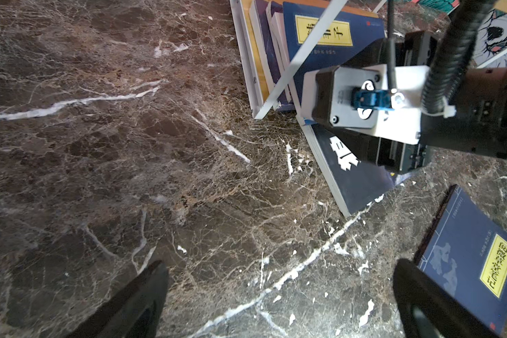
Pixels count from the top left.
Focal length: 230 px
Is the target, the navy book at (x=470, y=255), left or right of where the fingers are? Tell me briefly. To reach the navy book at (x=470, y=255), the hand has to go right.
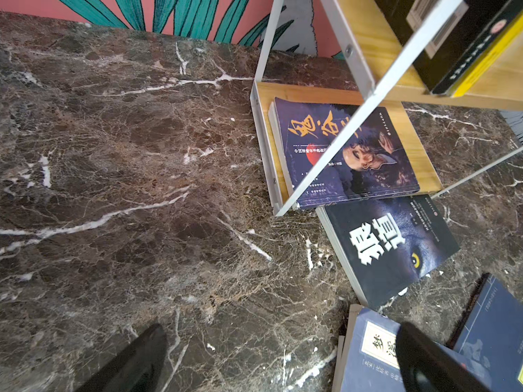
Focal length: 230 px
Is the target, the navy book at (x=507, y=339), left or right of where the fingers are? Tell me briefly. To reach the navy book at (x=507, y=339), the hand has to go right.
